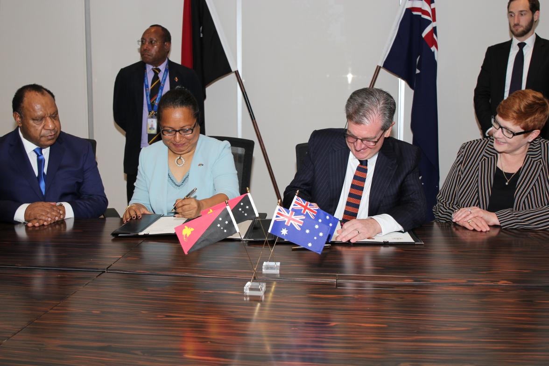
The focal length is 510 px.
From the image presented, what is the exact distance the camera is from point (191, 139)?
296cm

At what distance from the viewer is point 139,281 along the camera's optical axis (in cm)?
186

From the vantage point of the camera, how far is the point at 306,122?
219 inches

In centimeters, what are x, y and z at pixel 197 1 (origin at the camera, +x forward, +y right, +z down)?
(516, -78, -183)

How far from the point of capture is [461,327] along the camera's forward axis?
58.4 inches

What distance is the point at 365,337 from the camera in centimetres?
142

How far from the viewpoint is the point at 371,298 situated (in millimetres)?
1692

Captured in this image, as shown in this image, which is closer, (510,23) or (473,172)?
(473,172)

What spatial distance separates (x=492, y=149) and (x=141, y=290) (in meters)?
2.12

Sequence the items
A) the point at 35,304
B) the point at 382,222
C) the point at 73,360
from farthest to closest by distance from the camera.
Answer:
1. the point at 382,222
2. the point at 35,304
3. the point at 73,360

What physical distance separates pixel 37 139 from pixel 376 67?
3.43 meters

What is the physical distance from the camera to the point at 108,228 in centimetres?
262

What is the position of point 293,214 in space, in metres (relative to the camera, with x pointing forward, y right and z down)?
(2.04, 0.08, 0.13)

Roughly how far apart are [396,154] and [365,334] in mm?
1503

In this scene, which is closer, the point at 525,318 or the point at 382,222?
the point at 525,318

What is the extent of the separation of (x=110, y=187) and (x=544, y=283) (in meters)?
4.94

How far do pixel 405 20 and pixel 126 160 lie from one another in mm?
3015

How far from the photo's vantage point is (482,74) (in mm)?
4668

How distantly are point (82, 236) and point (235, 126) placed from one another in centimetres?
334

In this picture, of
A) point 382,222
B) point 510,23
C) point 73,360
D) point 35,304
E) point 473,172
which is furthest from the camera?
point 510,23

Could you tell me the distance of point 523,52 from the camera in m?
4.48

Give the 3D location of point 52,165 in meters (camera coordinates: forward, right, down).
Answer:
(2.99, -1.30, -0.10)

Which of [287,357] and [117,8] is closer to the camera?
[287,357]
